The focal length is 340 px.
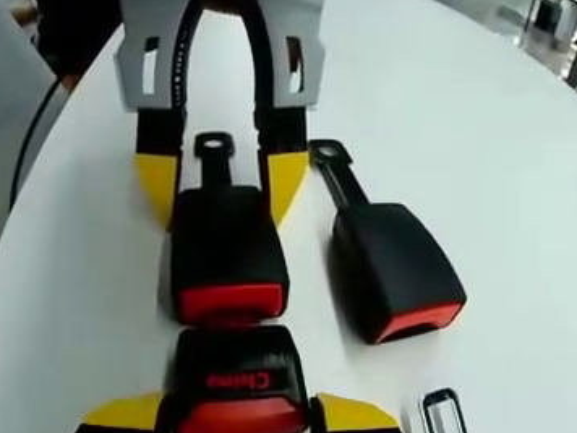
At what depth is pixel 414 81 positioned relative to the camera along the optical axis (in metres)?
0.402

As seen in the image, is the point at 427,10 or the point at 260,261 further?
the point at 427,10

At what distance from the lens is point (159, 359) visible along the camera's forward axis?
0.141m

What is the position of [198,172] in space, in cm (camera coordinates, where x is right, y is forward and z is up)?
(-6.1, 23.1, 3.1)

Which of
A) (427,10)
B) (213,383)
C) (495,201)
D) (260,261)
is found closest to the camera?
(213,383)

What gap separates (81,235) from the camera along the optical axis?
180mm

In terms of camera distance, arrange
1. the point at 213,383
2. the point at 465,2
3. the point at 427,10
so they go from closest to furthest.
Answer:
1. the point at 213,383
2. the point at 427,10
3. the point at 465,2

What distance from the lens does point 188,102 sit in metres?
0.296

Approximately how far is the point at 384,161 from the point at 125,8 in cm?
21.2

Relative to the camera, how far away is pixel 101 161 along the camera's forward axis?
0.228 m

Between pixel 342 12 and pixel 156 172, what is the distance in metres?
0.645

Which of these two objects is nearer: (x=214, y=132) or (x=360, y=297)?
(x=360, y=297)

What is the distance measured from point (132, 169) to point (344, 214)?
14.9 cm

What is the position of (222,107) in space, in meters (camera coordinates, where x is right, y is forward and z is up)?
(-0.056, 0.293, 0.097)

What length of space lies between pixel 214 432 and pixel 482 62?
0.745 metres

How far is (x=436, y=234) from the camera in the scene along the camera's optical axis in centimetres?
22.1

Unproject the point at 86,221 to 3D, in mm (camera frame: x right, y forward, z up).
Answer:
(-125, 188, -2)

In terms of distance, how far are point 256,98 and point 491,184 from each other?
9.05 inches

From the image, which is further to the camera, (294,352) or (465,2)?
(465,2)

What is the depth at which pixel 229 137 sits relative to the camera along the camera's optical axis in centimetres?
25.8

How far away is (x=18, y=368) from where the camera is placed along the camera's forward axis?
11.9cm

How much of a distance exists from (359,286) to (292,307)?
1.38 inches

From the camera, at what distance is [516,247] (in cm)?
22.6
